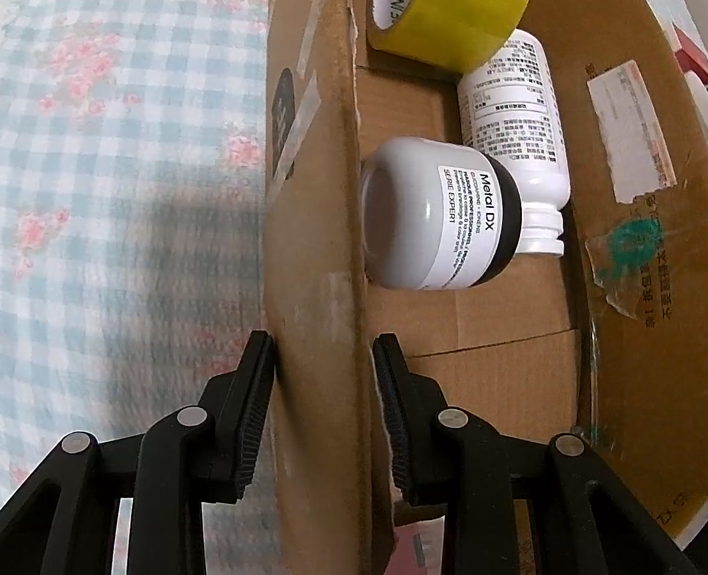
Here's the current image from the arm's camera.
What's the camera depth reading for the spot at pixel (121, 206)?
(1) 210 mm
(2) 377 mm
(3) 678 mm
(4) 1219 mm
1

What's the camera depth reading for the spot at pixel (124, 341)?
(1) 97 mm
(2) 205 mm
2

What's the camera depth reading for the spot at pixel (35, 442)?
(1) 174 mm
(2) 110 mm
1

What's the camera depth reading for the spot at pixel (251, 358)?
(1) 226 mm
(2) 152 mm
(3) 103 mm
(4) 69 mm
3

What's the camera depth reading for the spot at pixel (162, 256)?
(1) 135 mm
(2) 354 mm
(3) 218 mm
3

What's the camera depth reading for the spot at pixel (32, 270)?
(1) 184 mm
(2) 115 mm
1

